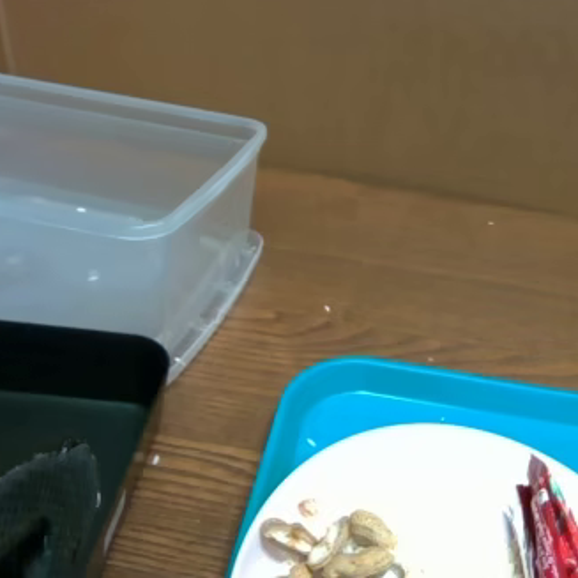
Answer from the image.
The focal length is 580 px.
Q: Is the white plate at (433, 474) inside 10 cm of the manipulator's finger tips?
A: Nope
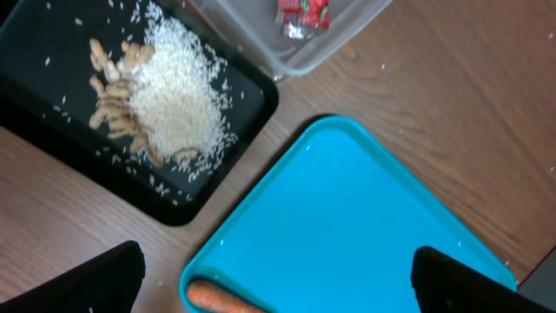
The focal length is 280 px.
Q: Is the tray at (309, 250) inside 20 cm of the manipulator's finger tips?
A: Nope
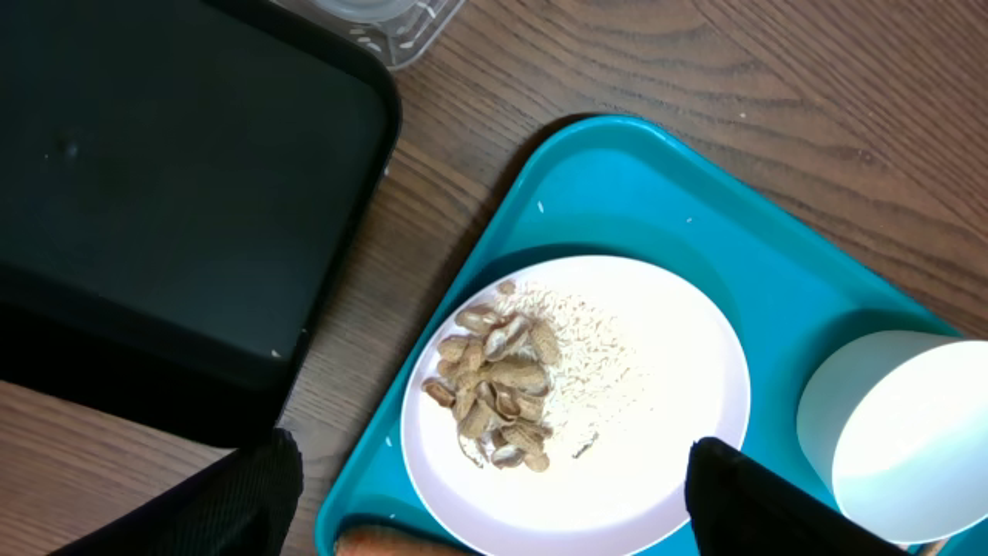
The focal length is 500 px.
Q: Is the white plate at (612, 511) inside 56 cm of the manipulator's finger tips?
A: Yep
